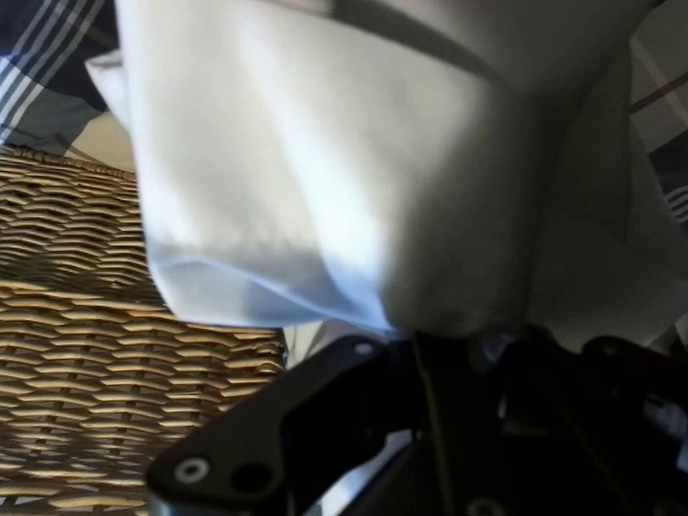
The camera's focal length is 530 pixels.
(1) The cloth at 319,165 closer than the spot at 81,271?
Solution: Yes
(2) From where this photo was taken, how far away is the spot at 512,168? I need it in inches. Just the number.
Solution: 4.9
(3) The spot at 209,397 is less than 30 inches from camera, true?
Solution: Yes
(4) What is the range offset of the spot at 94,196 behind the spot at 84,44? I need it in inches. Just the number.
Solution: 3.0
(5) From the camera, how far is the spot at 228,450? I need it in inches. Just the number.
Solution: 3.5
